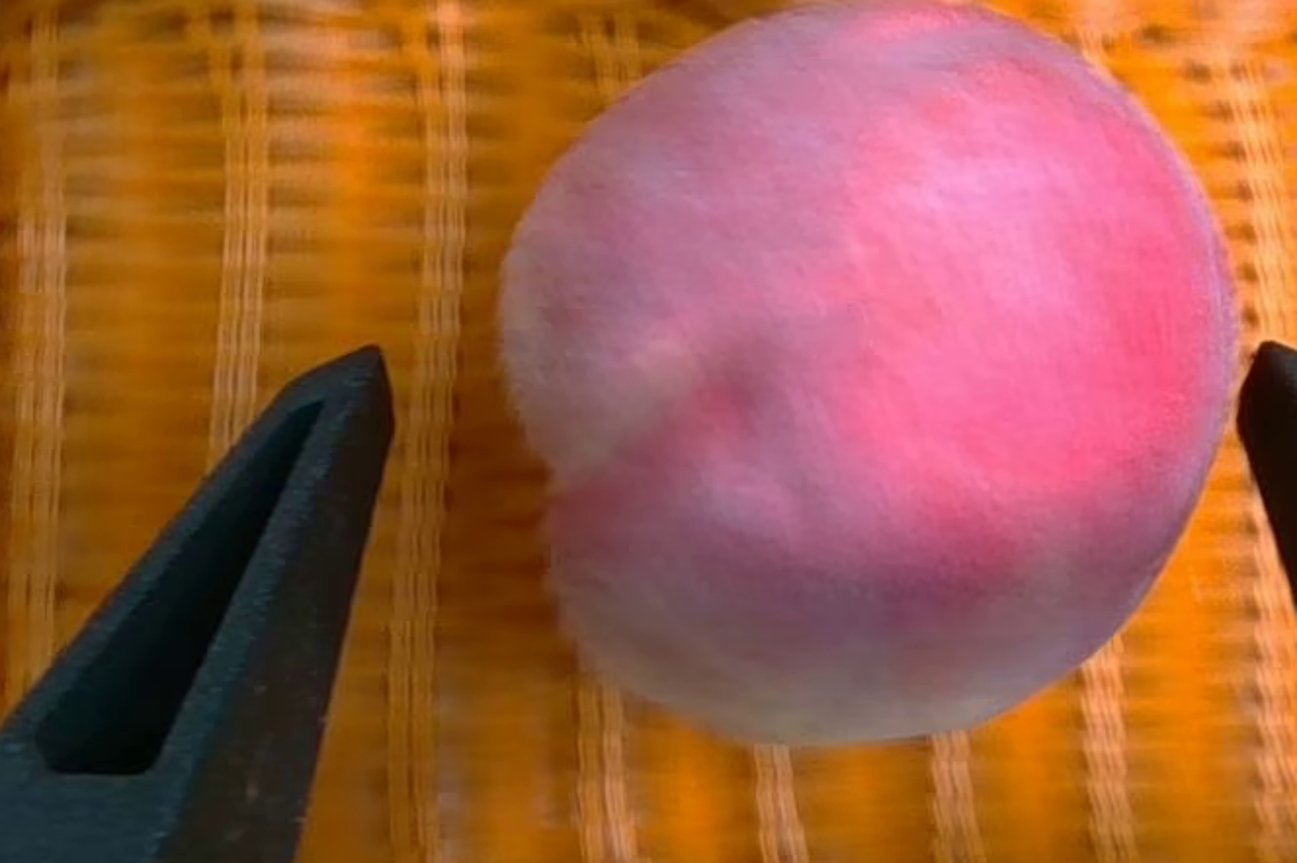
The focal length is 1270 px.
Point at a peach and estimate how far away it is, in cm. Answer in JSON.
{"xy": [870, 319], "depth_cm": 10.8}
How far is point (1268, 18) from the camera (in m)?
0.178
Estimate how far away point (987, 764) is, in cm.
17.0
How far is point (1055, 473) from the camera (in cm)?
11.1
